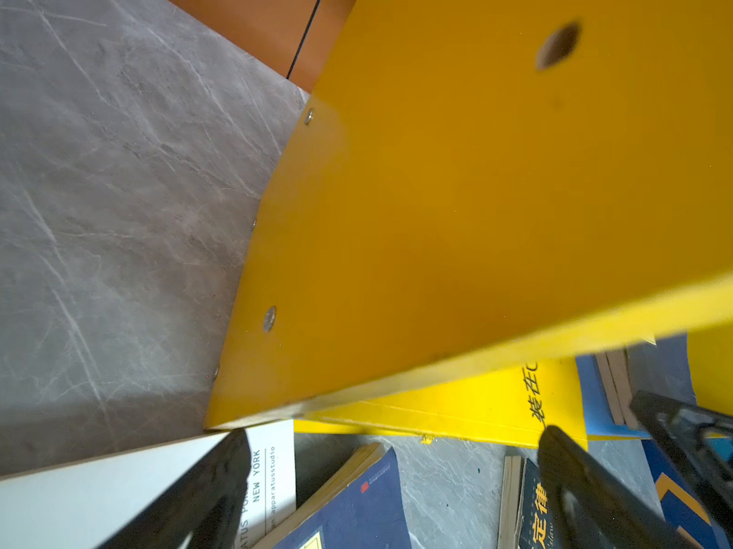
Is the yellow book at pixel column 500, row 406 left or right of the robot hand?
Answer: Right.
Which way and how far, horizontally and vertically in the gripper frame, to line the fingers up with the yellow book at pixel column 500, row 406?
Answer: 6.1 cm to the right, 5.7 cm down.
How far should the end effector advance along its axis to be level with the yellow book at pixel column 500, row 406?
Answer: 6.3 cm.
